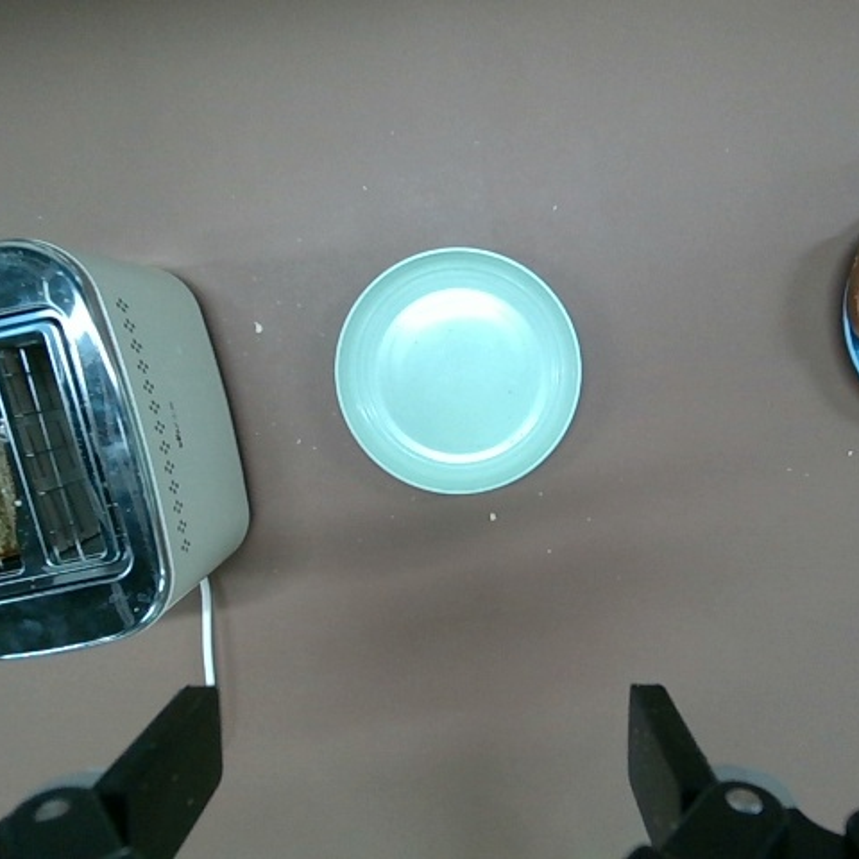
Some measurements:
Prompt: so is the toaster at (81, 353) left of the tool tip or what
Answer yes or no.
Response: Yes

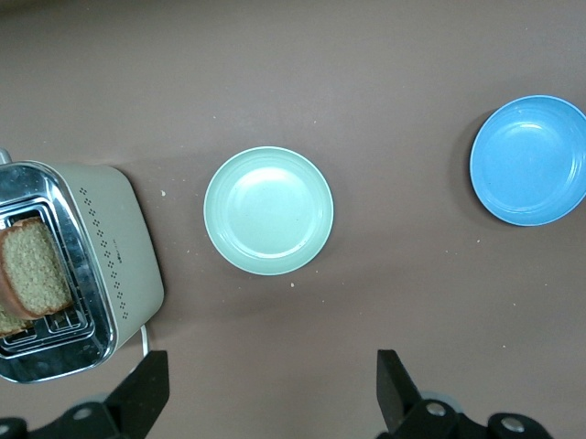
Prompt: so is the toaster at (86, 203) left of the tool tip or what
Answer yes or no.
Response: Yes

